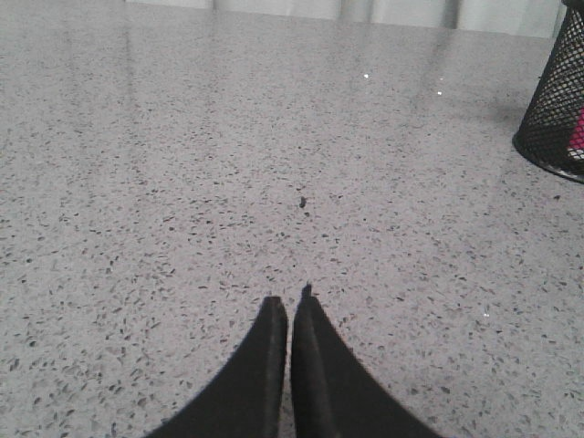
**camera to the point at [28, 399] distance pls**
0.14m from the camera.

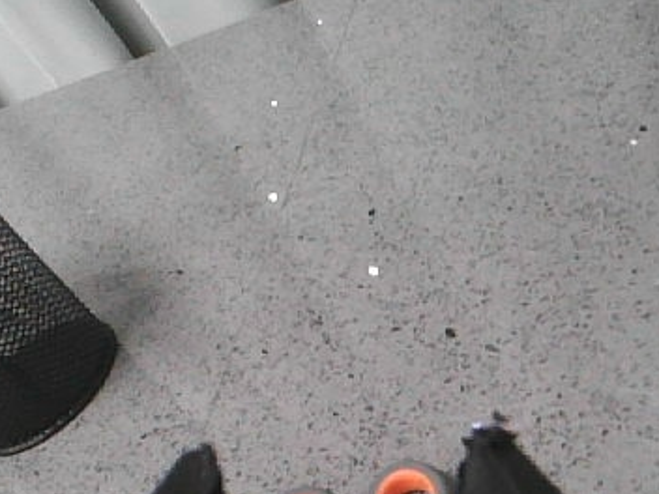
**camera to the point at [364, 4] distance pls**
0.60m from the camera.

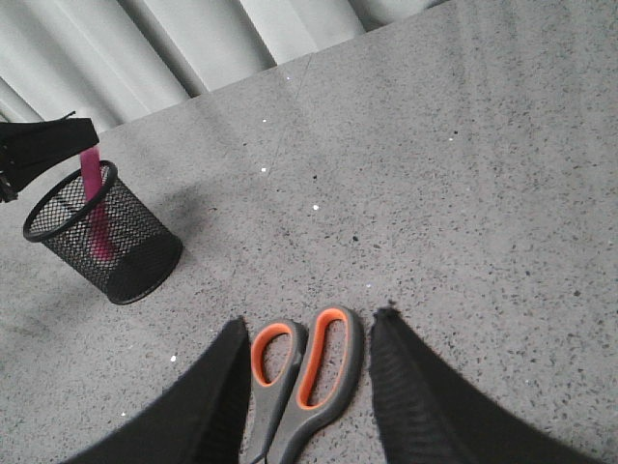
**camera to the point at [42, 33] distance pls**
0.71m from the camera.

